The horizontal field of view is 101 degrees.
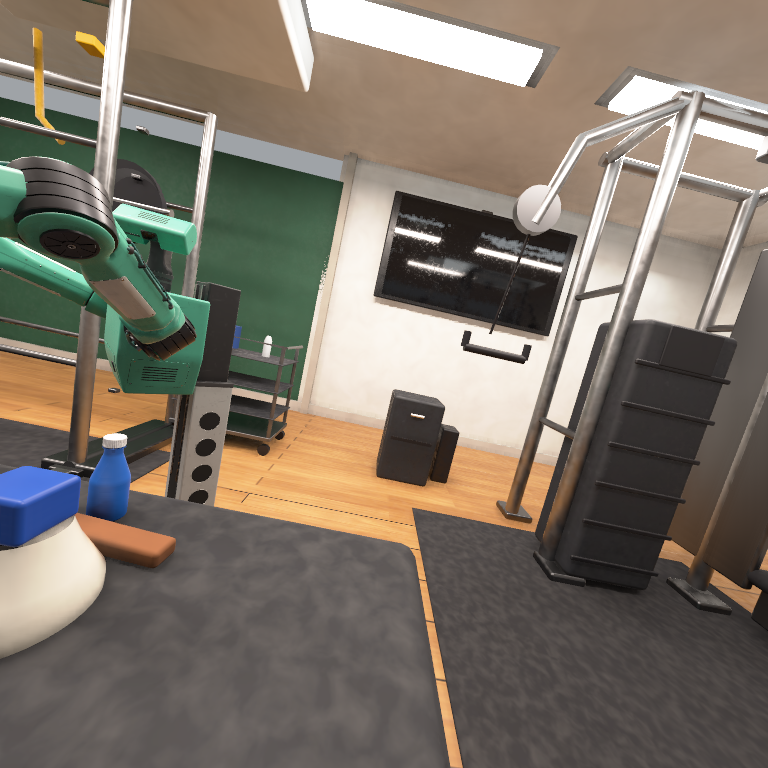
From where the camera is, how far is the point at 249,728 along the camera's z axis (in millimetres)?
342

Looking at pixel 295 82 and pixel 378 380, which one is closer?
pixel 295 82

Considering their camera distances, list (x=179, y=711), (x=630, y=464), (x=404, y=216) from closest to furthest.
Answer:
(x=179, y=711)
(x=630, y=464)
(x=404, y=216)

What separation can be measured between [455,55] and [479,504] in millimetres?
3604

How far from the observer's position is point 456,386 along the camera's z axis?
4537 mm

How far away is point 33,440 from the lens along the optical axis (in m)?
2.24

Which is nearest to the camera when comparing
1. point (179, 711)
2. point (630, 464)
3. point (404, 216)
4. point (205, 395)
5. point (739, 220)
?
point (179, 711)

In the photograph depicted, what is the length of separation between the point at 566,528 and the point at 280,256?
4.32m

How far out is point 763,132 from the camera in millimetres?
1808

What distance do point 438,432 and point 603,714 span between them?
187.6 cm

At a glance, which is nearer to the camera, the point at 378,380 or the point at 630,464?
the point at 630,464

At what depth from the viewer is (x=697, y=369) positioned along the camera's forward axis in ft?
5.88

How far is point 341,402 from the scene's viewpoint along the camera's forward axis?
14.904ft

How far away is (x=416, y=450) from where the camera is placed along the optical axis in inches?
113.31

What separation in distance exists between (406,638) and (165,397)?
4291 mm

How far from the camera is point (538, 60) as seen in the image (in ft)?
7.40

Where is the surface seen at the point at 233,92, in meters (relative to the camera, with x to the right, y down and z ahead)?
(-1.622, -3.142, 3.390)

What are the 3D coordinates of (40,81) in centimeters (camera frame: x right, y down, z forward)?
(-223.6, -196.9, 204.7)

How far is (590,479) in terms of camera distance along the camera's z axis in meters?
1.95

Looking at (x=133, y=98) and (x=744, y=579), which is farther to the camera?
(x=133, y=98)

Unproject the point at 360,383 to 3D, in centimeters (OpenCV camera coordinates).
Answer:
(-33.7, -0.7, 450.9)

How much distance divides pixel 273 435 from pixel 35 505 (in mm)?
2618

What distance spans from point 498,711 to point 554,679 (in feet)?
1.15
